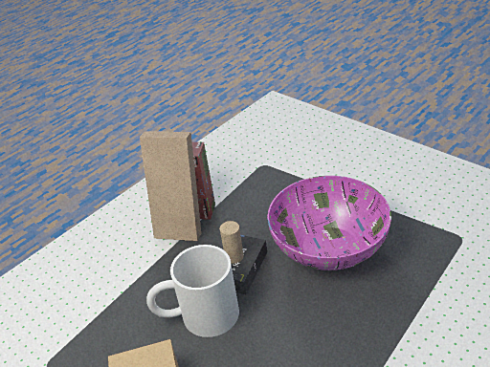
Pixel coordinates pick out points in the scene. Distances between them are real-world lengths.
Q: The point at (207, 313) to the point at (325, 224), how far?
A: Approx. 9.5 inches
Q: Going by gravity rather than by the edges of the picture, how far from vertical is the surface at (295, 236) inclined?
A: Approx. 53°
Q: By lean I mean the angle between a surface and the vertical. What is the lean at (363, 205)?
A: Approx. 35°
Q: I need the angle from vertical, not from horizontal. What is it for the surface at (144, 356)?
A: Approx. 90°
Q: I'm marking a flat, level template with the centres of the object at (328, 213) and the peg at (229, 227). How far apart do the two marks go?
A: Approx. 5.2 inches
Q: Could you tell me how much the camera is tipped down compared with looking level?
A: Approx. 39°
